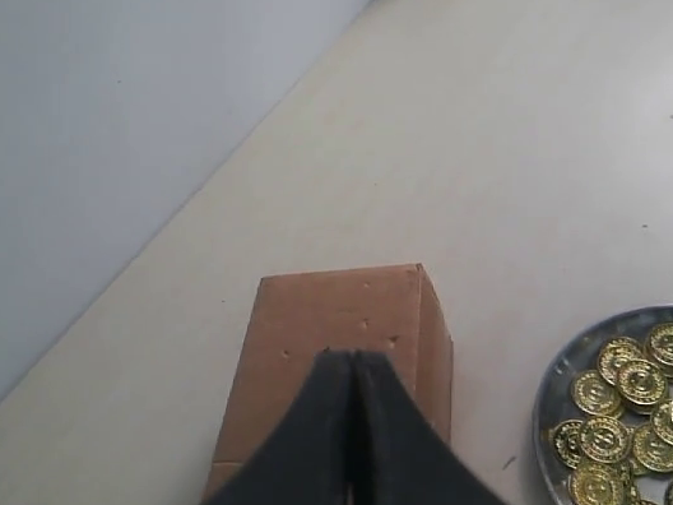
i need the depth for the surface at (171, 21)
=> Approximately 679 mm.
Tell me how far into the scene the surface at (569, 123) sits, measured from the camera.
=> Maybe 638 mm.
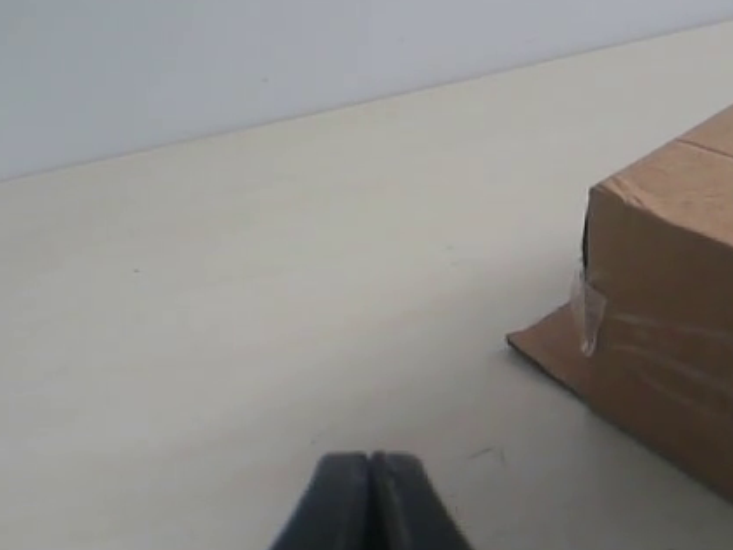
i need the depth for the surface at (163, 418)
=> Approximately 405 mm.
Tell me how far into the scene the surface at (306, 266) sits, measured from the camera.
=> Maybe 491 mm.
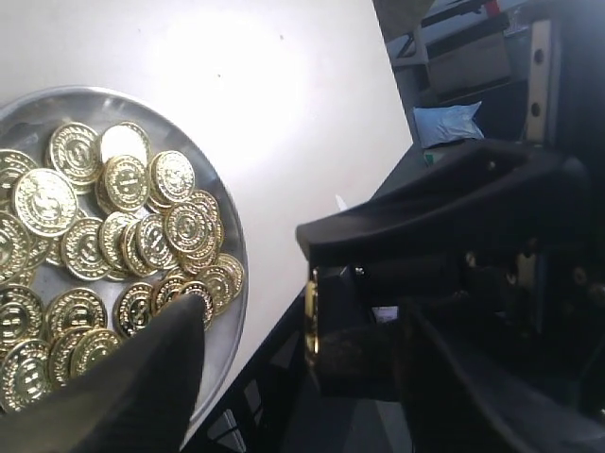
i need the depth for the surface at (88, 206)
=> Approximately 259 mm.
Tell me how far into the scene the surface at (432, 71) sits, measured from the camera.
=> Maybe 3681 mm.
